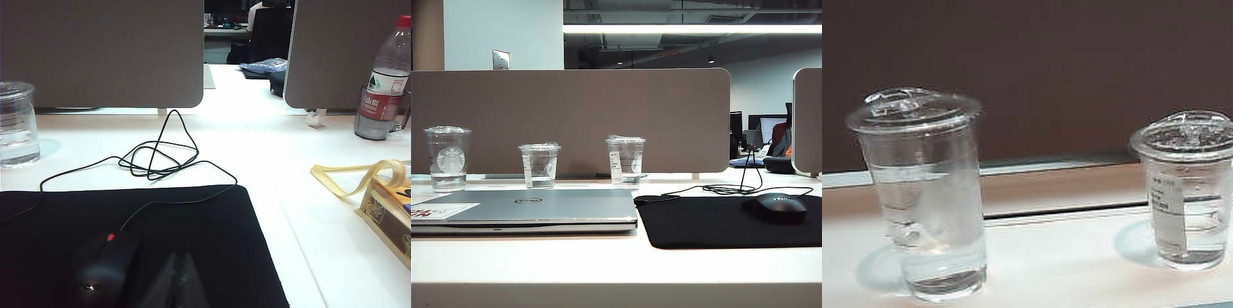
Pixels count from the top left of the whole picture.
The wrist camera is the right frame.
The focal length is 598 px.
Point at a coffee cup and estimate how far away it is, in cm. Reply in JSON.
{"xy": [1188, 188], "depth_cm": 45.4}
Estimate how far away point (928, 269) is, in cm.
46.5
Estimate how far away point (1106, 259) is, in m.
0.524
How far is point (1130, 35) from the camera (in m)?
0.674
